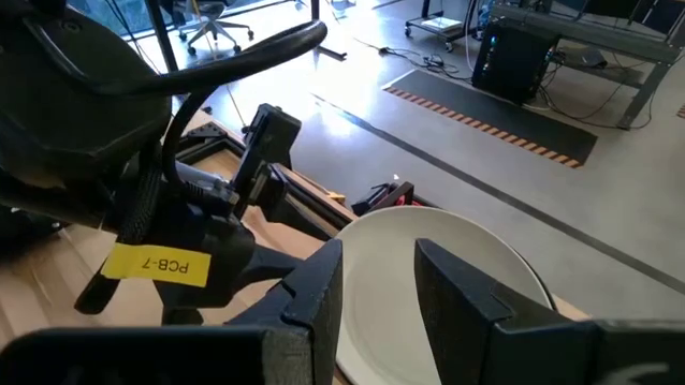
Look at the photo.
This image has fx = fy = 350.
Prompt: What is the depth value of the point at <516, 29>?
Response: Roughly 7.8 ft

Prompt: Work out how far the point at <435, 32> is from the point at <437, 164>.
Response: Roughly 6.5 ft

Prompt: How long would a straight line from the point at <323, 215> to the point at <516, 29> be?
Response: Roughly 8.1 ft

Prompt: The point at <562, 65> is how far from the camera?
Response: Roughly 8.5 ft

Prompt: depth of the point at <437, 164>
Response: Roughly 6.8 ft

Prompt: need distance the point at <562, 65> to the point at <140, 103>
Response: Roughly 10.3 ft

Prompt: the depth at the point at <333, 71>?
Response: Roughly 9.9 ft

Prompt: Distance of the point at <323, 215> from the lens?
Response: Roughly 1.9 ft

